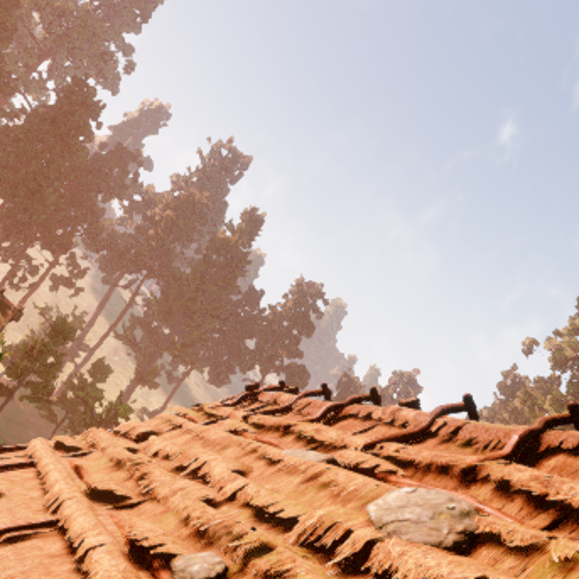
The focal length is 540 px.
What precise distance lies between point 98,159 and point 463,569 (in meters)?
65.1

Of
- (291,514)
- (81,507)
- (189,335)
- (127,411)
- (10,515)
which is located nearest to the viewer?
(291,514)

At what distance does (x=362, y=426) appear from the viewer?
9281mm

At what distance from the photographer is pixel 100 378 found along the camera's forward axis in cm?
4835

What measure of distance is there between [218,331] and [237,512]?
62904mm

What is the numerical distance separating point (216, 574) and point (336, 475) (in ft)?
6.89

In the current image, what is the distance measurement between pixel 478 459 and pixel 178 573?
10.9ft

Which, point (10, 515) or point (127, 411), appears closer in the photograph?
point (10, 515)

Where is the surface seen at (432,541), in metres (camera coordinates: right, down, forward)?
(1.08, 1.88, 4.50)

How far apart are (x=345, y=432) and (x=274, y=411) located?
2.68 meters

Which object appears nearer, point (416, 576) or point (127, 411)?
point (416, 576)

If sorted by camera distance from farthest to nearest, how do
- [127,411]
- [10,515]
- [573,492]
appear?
[127,411]
[10,515]
[573,492]

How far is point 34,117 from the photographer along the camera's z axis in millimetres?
50942

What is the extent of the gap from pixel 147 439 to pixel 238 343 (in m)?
58.0

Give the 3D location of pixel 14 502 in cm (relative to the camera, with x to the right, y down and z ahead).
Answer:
(-389, 292, 789)

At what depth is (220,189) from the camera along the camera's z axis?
77.9 metres

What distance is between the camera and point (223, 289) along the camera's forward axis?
67.5 meters

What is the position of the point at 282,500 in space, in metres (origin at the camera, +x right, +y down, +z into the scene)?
(-0.10, 2.16, 6.02)

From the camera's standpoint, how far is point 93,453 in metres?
10.6

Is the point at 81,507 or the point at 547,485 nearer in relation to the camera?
the point at 547,485

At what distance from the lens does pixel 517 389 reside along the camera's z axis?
73.3m

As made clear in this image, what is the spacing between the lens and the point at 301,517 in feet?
18.1

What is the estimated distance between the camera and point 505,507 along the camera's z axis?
17.7 ft
